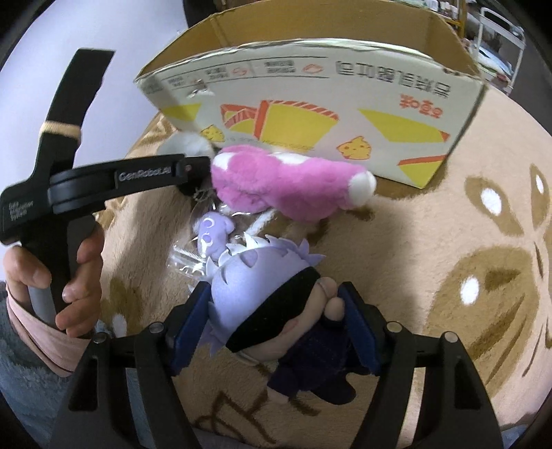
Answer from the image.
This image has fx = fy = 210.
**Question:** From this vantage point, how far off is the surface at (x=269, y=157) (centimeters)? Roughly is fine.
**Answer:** 13 cm

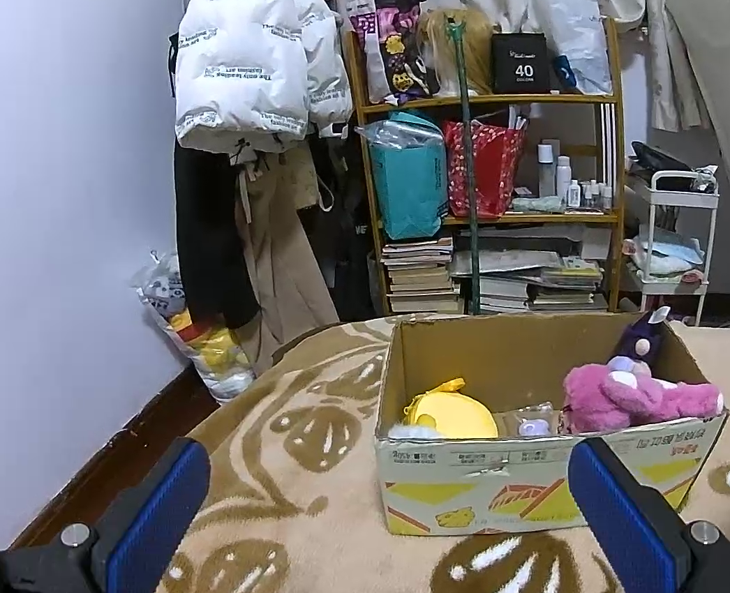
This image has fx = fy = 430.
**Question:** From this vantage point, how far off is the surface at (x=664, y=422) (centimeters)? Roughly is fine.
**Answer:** 22 cm

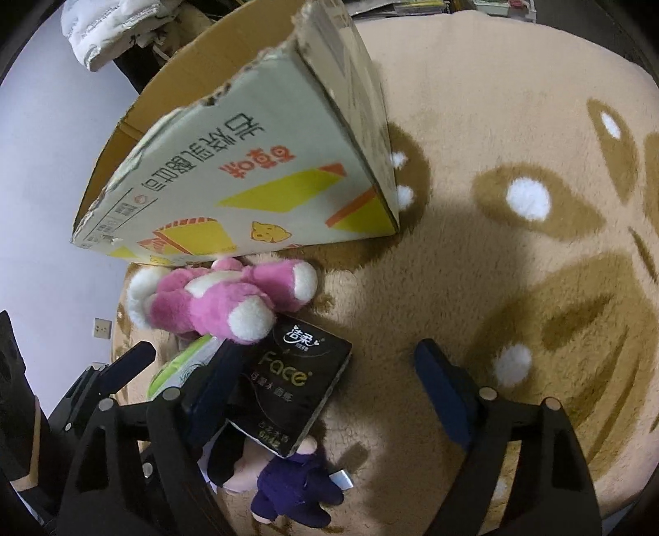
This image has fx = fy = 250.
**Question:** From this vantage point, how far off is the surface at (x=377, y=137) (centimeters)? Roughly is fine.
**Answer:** 10 cm

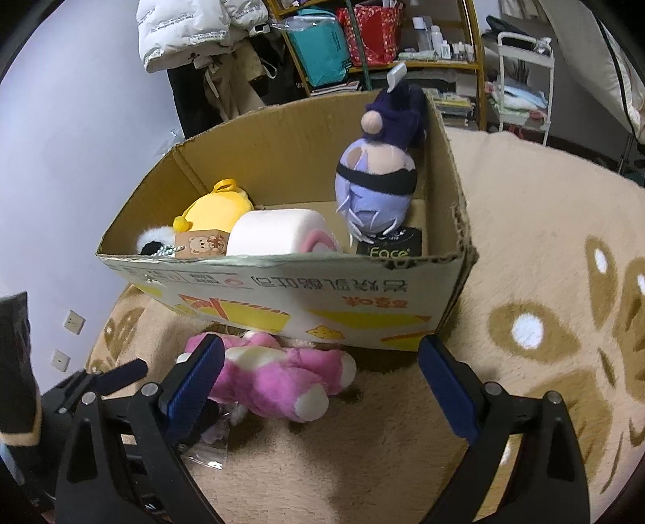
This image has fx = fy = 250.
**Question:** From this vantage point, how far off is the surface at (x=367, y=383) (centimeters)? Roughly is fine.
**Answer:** 15 cm

